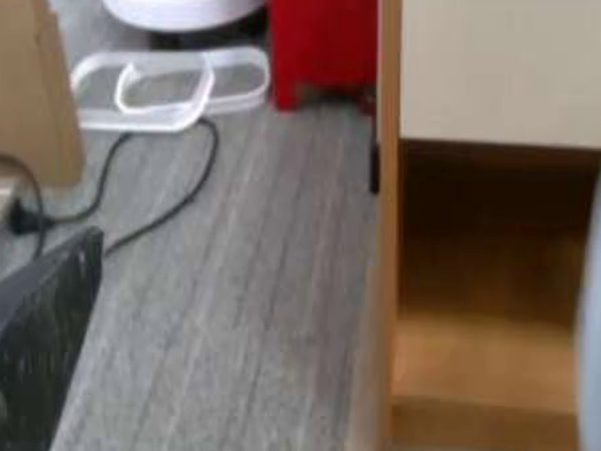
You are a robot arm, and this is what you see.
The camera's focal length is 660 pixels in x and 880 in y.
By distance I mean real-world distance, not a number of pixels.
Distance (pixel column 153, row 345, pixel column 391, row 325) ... 30.8 cm.
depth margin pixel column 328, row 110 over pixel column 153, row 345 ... 28.4 cm.
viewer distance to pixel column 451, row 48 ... 42.9 cm.
